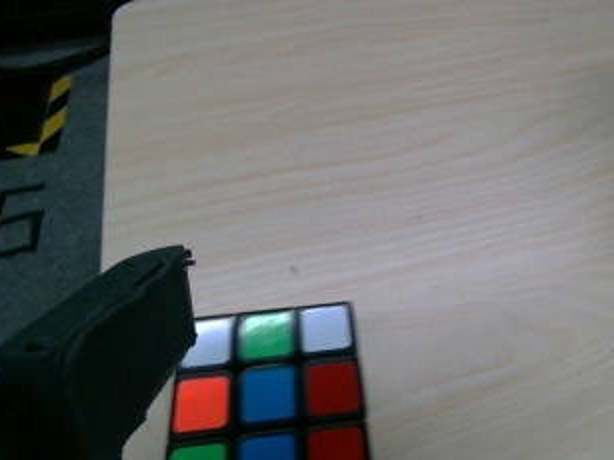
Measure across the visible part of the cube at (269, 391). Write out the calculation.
Actual size ≈ 5.5 cm
Endpoints: (175, 391), (363, 391)
Size in pixels = 363 - 175 = 188 px
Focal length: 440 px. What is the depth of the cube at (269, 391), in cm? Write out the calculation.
Distance from the camera = focal length · actual size / size in pixels = 440 · 5.5 / 188 = 12.9 cm
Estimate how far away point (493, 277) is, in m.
0.22
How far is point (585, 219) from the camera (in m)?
0.24
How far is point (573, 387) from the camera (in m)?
0.19
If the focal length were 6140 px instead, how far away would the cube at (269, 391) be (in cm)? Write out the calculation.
Distance from the camera = focal length · actual size / size in pixels = 6140 · 5.5 / 188 = 179.6 cm
